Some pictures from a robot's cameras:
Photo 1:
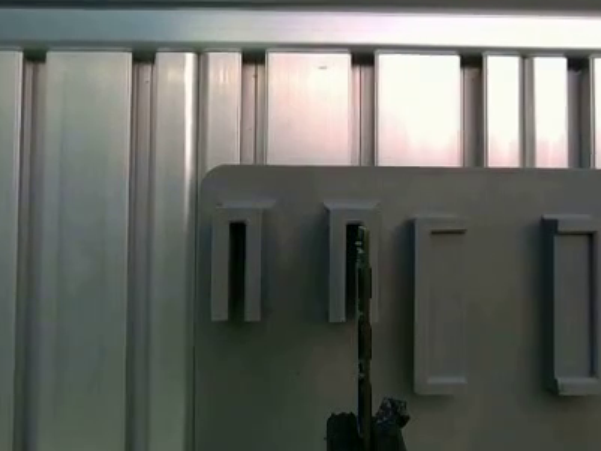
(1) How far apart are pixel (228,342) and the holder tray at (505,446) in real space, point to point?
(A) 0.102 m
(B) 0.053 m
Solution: A
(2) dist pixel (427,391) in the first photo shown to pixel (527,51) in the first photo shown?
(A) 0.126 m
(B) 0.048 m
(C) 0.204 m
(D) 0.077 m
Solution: A
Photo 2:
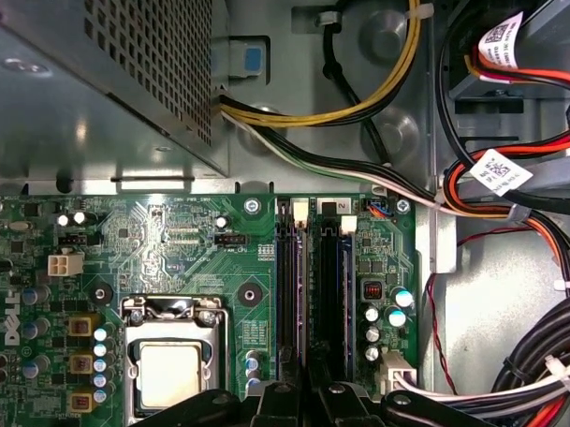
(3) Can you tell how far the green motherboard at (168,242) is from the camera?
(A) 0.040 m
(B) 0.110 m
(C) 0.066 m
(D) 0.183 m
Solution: D
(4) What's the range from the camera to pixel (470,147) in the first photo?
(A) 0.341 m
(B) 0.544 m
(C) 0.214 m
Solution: C
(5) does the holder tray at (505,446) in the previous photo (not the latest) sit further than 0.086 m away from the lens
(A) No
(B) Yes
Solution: B
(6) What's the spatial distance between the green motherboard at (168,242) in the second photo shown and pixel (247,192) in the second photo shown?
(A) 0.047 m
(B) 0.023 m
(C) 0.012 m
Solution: A
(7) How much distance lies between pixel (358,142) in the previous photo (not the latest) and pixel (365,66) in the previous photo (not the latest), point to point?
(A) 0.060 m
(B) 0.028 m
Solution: B
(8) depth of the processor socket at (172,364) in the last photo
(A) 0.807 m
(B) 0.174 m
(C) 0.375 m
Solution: B
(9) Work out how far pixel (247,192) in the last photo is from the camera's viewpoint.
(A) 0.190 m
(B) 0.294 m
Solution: A
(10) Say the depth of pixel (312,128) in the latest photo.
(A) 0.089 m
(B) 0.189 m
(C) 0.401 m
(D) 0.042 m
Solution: B
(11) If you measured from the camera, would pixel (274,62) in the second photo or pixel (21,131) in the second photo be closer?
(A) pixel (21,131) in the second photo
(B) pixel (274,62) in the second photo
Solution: A
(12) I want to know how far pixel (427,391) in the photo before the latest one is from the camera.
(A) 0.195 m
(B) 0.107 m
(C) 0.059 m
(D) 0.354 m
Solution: A
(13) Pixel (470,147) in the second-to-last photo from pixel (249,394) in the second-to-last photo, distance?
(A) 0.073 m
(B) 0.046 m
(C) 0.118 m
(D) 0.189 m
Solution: C
